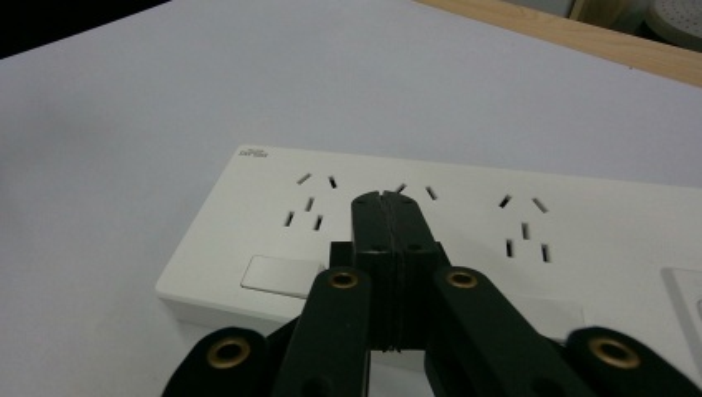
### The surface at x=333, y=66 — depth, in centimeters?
The depth is 27.6 cm.

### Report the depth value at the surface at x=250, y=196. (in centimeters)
Roughly 16.2 cm.

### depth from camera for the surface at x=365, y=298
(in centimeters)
About 6.7 cm from the camera.

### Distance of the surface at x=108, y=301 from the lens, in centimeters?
Maybe 15.9 cm.

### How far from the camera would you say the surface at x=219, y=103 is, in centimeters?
It's roughly 25.5 cm from the lens.

